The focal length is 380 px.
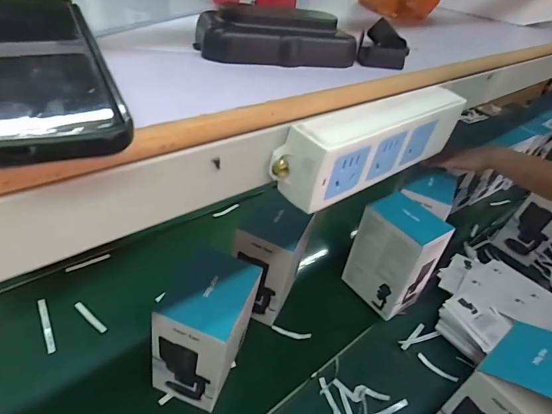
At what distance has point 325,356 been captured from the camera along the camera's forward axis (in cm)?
101.6

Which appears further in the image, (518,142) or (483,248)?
(518,142)

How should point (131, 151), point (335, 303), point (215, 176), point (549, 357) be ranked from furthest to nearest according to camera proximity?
point (335, 303)
point (549, 357)
point (215, 176)
point (131, 151)

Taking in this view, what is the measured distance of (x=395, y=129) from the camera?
0.243m

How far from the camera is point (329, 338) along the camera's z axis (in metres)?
1.003

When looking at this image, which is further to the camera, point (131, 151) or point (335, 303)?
point (335, 303)

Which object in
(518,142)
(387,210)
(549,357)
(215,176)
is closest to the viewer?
(215,176)

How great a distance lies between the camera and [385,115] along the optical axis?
248 mm

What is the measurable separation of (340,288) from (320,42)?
30.87 inches

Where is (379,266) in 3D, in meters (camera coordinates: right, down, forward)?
(0.230, 0.132, 0.833)

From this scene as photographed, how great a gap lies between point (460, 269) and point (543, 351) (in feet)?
1.441

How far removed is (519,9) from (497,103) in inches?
79.05

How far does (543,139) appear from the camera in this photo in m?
1.322

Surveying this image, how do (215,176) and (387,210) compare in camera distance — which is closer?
(215,176)

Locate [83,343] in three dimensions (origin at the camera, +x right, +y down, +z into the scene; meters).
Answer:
(-0.366, 0.259, 0.714)

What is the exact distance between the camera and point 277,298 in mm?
756

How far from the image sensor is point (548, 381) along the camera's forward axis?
0.572 m

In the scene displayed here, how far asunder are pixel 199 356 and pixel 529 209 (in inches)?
38.67

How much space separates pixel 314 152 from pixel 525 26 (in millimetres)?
526

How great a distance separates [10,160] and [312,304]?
96.6 cm

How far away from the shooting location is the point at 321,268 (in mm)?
983

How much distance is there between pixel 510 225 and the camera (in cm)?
110.3

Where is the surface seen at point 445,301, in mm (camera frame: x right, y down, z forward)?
(385, 215, 853)
